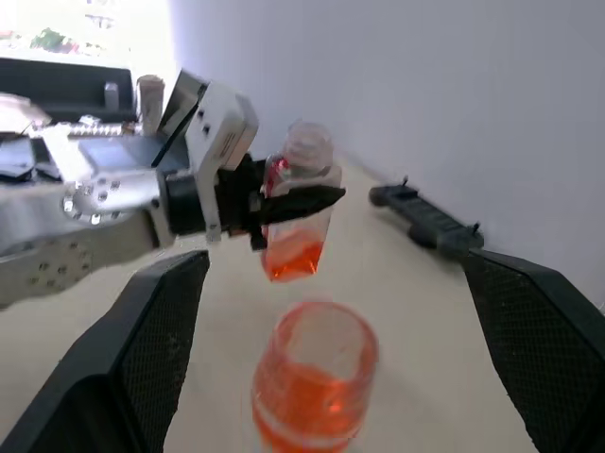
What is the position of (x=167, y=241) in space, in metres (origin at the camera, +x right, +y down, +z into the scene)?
(-0.103, 0.013, 0.297)

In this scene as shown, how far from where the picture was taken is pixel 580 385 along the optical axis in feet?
0.199

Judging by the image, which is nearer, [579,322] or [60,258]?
[579,322]

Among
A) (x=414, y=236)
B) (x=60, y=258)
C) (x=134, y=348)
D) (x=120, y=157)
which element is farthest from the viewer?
(x=120, y=157)

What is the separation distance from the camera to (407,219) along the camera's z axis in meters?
0.636

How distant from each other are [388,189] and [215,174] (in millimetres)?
469

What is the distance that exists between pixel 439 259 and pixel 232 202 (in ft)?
1.444

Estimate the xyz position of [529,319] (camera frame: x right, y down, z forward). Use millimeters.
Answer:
(46, 19, 74)

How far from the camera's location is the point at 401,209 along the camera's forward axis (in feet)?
2.112

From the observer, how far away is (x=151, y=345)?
0.067 metres

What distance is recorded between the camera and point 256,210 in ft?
0.982

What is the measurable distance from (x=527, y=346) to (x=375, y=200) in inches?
24.17

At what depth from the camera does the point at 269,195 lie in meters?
0.296

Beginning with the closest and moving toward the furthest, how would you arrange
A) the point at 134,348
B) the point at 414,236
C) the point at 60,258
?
the point at 134,348
the point at 60,258
the point at 414,236

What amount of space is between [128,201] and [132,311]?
22.8 centimetres

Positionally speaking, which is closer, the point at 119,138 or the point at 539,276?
the point at 539,276

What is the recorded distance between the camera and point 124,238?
0.276 meters

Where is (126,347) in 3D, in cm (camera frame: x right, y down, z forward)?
(-2.8, 2.0, 6.0)

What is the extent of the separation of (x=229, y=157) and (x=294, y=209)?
6.8 cm

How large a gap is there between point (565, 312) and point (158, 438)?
0.077 metres

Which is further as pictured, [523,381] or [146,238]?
[146,238]

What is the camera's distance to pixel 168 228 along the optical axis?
292mm

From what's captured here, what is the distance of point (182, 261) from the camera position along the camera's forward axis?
3.59 inches
